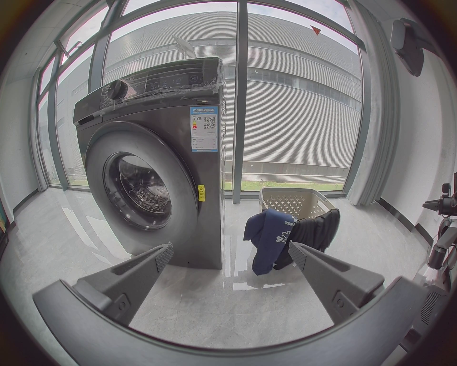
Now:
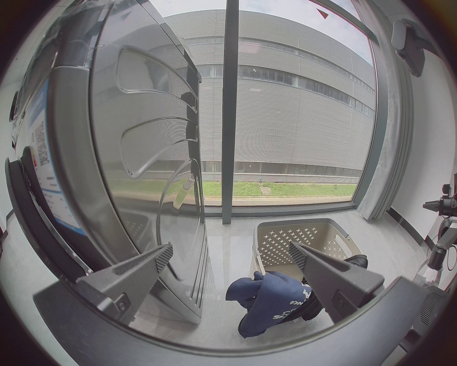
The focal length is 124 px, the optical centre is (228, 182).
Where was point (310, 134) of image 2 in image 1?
[301, 133]
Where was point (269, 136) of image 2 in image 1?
[269, 135]
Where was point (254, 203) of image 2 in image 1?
[258, 188]
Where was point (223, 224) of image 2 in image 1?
[233, 204]
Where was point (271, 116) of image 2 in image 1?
[270, 119]
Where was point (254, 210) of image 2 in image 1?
[258, 194]
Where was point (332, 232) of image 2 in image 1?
[315, 199]
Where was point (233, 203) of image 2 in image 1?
[241, 188]
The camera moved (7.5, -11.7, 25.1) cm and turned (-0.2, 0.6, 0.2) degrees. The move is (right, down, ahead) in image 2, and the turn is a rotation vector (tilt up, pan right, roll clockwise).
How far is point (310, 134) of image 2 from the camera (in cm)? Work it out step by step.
Same point in image 1: (301, 133)
Lens distortion: too large to triangulate
Depth ≈ 78.6 cm
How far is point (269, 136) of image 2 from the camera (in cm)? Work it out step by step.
Same point in image 1: (269, 135)
Lens distortion: small
Without the rotation = (269, 135) rotated by (0.2, -0.6, -0.2) degrees = (267, 135)
Shift in x = 267 - 269 = -2 px, too small to triangulate
Depth ≈ 79.8 cm
